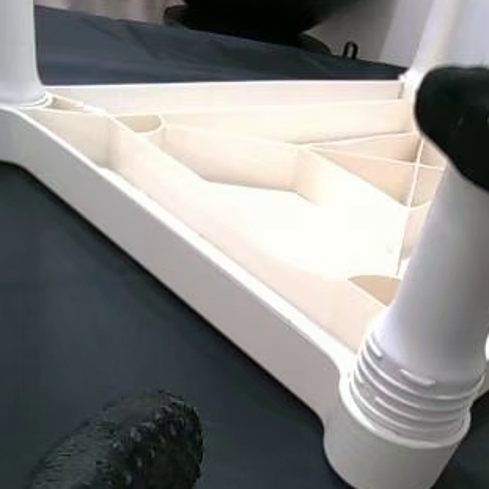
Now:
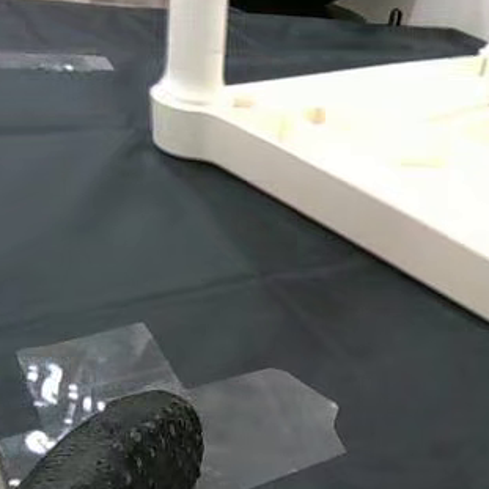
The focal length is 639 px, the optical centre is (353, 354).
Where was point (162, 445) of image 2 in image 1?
on the gripper
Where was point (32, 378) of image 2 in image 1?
out of view
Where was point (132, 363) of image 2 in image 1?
out of view
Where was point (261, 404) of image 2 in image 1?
out of view
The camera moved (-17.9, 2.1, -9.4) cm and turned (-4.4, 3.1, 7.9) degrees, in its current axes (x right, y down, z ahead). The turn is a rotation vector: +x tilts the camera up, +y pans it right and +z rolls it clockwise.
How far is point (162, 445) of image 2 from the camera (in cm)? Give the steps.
Match in image 1: it moves with the camera, so can't triangulate
Estimated depth ≈ 8.6 cm
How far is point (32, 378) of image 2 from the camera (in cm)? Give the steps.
Match in image 1: out of view, so can't triangulate
Estimated depth ≈ 23.8 cm
